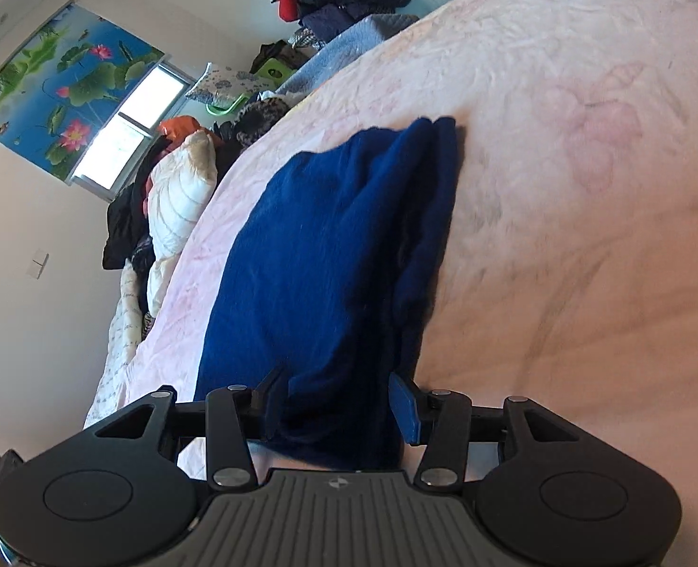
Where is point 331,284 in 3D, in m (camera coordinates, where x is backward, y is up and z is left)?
(-0.205, 0.000, 0.010)

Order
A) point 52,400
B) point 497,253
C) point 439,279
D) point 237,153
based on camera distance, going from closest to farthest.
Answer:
point 497,253, point 439,279, point 237,153, point 52,400

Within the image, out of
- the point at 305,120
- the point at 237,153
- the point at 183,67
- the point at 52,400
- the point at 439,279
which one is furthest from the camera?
the point at 183,67

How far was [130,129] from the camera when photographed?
192.4cm

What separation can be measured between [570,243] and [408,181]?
10.7 centimetres

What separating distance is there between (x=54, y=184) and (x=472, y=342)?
2.473 m

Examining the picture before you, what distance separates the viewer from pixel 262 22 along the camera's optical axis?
2.109 meters

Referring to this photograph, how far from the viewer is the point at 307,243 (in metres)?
0.249

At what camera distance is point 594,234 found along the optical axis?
12.7 centimetres

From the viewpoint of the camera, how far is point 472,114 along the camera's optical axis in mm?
226

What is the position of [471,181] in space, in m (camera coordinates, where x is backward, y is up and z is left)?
(-0.200, 0.062, -0.075)

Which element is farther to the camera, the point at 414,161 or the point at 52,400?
the point at 52,400

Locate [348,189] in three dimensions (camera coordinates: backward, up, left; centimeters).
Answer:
(-24.6, 6.7, 0.0)

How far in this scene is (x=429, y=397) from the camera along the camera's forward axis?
0.098 metres

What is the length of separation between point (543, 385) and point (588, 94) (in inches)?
6.65

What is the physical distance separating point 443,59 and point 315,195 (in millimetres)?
203

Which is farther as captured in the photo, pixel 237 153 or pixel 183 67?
pixel 183 67

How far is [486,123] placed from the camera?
0.693ft

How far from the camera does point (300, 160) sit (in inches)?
13.23

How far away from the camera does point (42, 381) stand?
1.520 m

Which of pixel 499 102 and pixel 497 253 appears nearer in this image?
pixel 497 253

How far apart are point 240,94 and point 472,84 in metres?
2.176

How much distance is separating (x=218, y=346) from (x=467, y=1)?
0.496m
